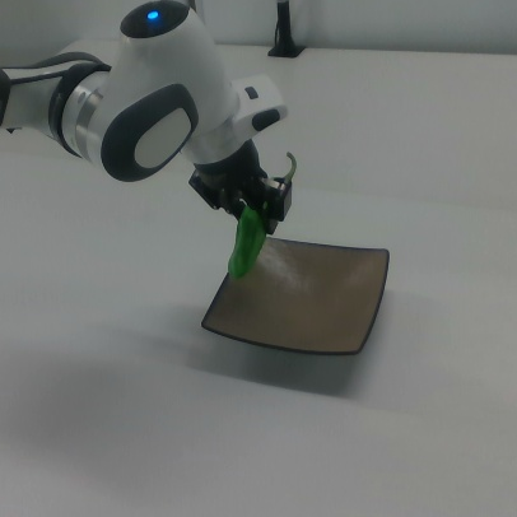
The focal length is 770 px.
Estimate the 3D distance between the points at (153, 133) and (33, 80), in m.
0.144
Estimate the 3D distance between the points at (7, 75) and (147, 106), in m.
0.146
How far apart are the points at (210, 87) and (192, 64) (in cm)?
3.7
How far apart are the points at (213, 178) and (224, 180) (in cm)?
1.3
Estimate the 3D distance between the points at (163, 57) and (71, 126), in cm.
11.7
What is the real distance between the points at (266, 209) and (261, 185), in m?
0.058
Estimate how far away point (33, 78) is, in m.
0.792
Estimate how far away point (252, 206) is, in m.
0.945
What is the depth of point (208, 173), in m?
0.885
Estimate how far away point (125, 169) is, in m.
0.761
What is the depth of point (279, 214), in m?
0.941
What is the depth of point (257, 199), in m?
0.952
